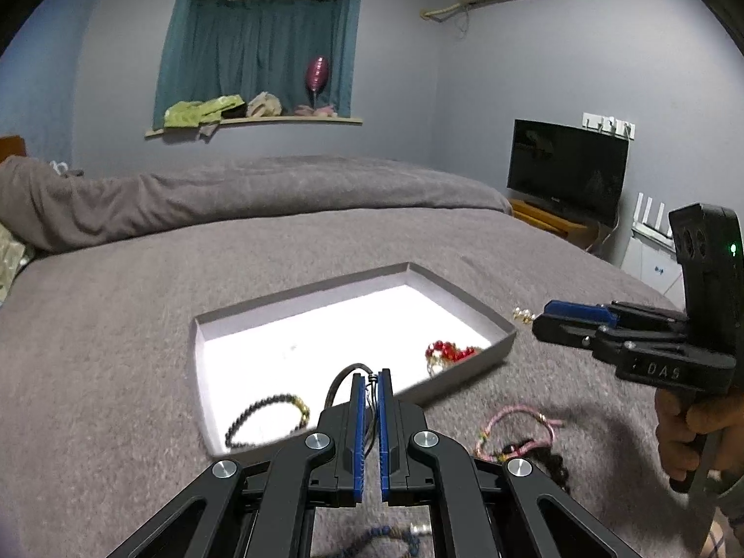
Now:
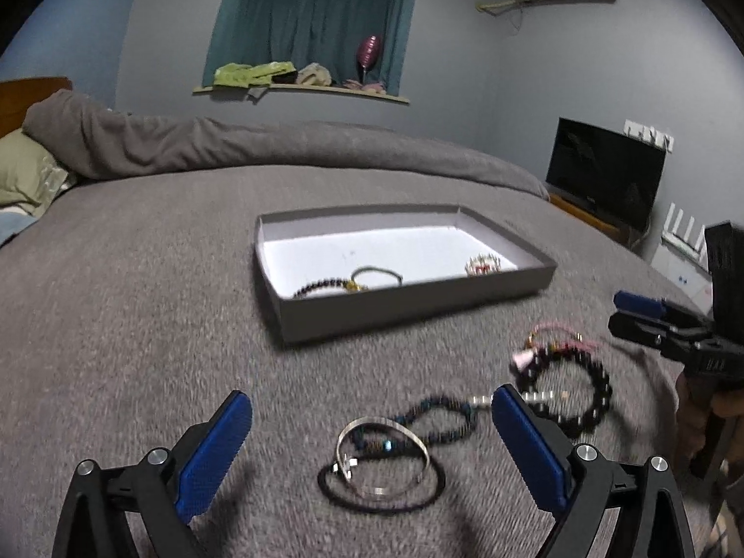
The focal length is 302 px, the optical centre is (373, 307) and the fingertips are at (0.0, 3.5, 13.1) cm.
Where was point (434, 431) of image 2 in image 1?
out of view
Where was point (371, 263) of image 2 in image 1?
[314, 359]
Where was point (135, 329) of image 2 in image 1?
[101, 463]
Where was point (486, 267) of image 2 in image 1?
[441, 351]
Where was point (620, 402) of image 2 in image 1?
[582, 490]
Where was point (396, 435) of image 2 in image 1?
out of view
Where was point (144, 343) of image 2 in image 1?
[111, 479]
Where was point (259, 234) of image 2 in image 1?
[197, 339]
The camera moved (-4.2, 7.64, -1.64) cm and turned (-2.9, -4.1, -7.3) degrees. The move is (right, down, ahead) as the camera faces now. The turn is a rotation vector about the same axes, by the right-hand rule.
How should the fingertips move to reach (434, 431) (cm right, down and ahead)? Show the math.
Same point in image 1: out of view, so can't triangulate
Depth ≈ 15.9 cm
Right of the camera ≈ 3.5 cm
Down from the camera ≈ 7.1 cm
Offset = (right, down, depth) - fingertips = (3.5, 7.1, 15.9) - (0.0, 3.5, 13.1) = (3.5, 3.6, 2.8) cm
Is that point where the fingertips would close? no
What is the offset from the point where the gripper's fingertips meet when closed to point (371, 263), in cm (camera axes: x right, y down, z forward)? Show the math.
Same point in image 1: (314, 359)
Lens distortion: small
Without the rotation = (314, 359) rotated by (2.9, 4.1, 7.3) degrees = (331, 337)
Parallax in y = 337 - 263 = 74 px
Pixels from centre = 337 - 307 = 30 px
Depth = (focal length × move down - pixels from centre × move ahead) / parallax = (302 × 7.64 - 30 × (-1.64)) / 74 = (2307.28 - (-49.2)) / 74 = 2356.48 / 74 = 31.8 cm
Right of the camera = (x - centre x) × depth / focal length = (371 - 373) × 31.8 / 302 = -0.2 cm
Down from the camera = (y - centre y) × depth / focal length = (263 - 307) × 31.8 / 302 = -4.6 cm
Offset = (right, down, depth) - fingertips = (-0.2, -4.6, 31.8) - (0.0, 3.5, 13.1) = (-0.2, -8.1, 18.7) cm
Is that point where the fingertips would close? no
